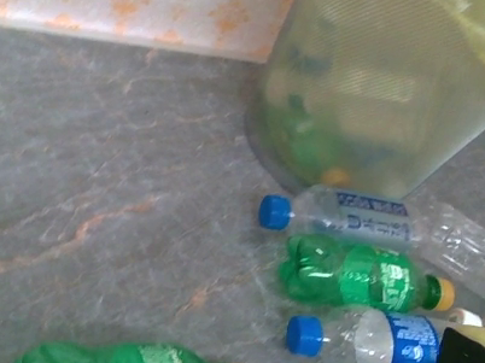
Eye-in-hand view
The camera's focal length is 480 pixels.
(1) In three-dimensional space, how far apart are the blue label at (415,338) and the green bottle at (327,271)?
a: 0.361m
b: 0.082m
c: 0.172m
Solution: b
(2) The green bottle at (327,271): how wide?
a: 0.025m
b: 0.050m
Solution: b
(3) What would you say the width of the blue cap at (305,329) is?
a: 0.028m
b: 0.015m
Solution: a
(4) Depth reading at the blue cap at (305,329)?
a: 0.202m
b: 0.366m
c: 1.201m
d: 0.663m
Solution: b
